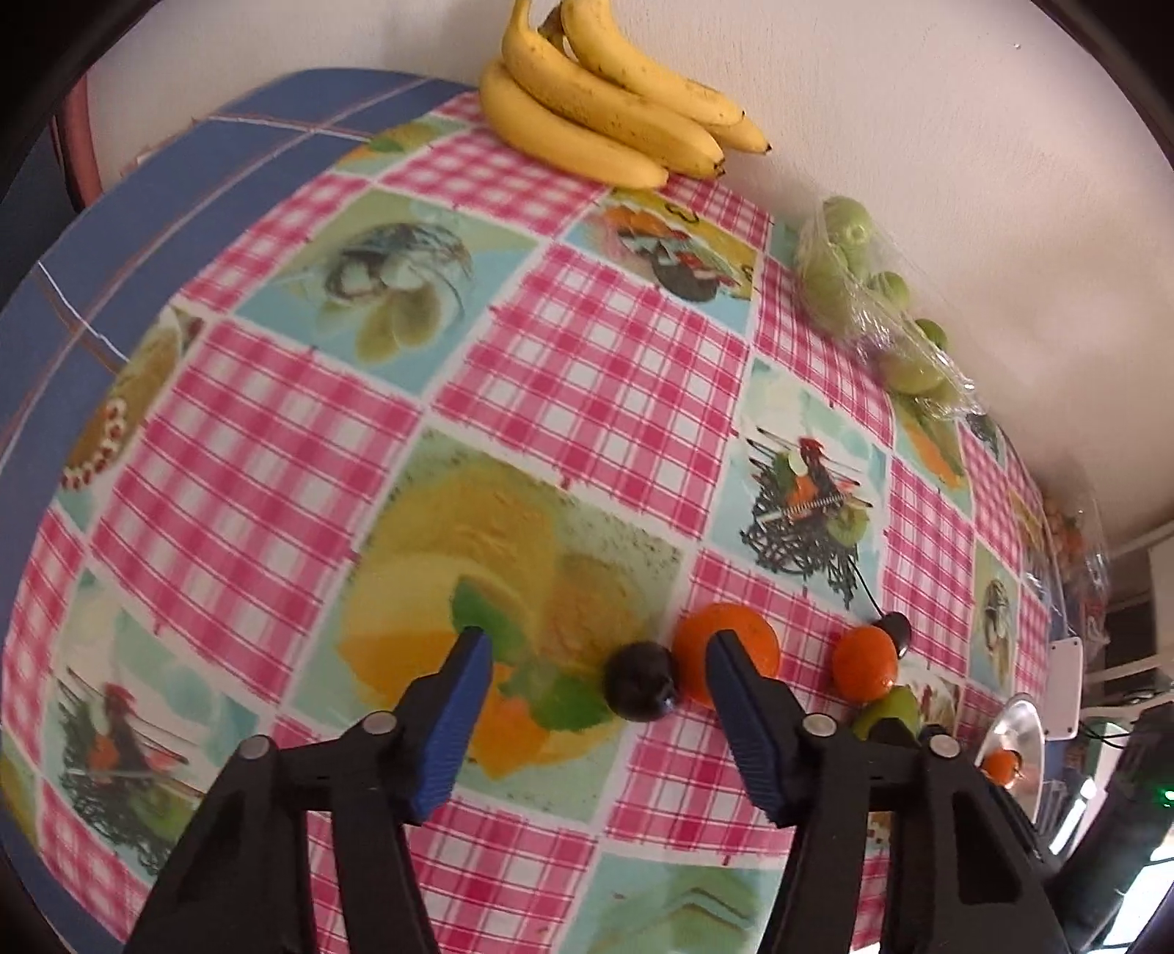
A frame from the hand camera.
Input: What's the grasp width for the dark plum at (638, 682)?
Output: 2.4 centimetres
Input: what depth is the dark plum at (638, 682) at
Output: 13.4 centimetres
